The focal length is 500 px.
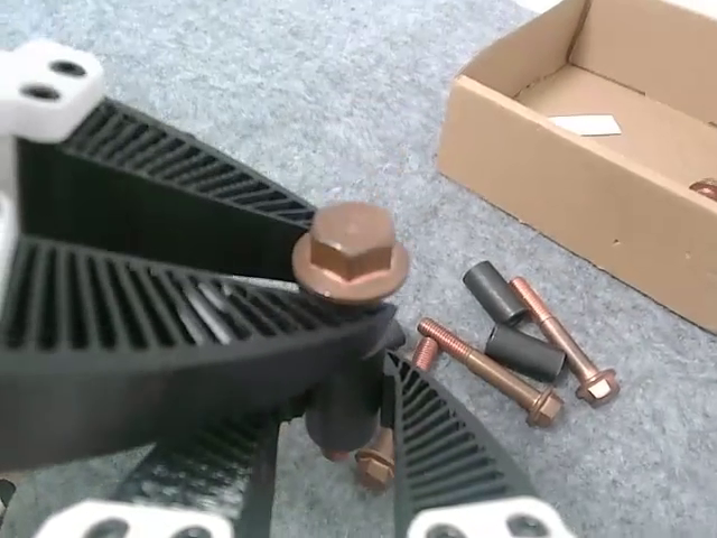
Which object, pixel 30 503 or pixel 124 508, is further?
pixel 30 503

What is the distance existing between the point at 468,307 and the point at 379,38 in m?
0.27

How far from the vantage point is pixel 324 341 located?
8.4 centimetres

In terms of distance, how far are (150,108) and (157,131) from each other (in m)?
0.29

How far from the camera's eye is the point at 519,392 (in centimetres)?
22.9

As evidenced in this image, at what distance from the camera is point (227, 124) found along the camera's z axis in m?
0.34

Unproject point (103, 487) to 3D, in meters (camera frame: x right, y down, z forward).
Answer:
(-0.108, 0.089, 0.206)

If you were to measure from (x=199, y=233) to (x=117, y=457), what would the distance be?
16.3cm

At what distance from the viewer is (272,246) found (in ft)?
0.33

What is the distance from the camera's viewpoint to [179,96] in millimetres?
359

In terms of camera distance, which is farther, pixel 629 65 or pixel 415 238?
pixel 629 65

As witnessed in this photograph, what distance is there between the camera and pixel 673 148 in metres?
0.35

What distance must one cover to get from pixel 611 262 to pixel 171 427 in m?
0.26

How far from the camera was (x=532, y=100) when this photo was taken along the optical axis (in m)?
0.38

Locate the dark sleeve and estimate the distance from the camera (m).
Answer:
[348,407], 0.115 m

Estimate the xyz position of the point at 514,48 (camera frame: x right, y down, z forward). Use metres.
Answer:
(0.094, -0.143, 0.330)

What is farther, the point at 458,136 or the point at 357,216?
the point at 458,136

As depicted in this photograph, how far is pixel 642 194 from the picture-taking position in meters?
0.24
